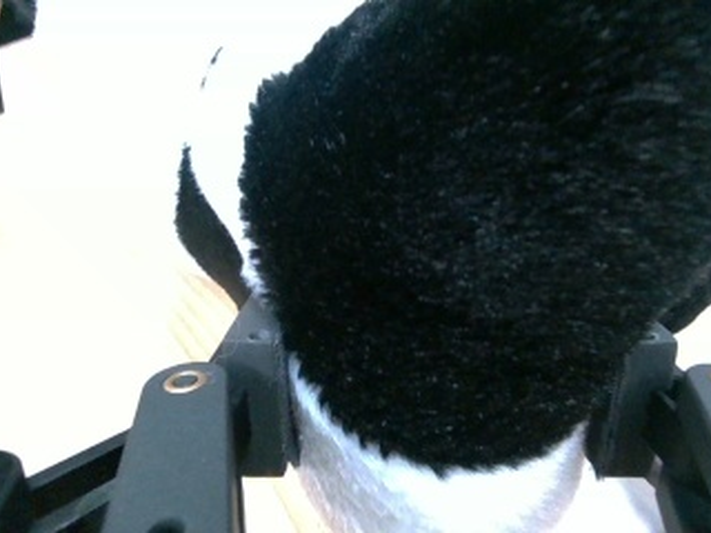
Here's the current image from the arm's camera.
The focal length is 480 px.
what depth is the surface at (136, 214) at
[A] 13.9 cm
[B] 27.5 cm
B
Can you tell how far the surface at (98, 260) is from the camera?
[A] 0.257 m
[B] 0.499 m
A
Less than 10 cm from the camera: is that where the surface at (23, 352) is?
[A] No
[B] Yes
A
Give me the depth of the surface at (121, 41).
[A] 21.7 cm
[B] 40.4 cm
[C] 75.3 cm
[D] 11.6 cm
B
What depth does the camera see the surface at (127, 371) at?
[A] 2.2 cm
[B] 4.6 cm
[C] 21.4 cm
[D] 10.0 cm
C
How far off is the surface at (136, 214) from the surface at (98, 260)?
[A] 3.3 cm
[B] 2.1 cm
A
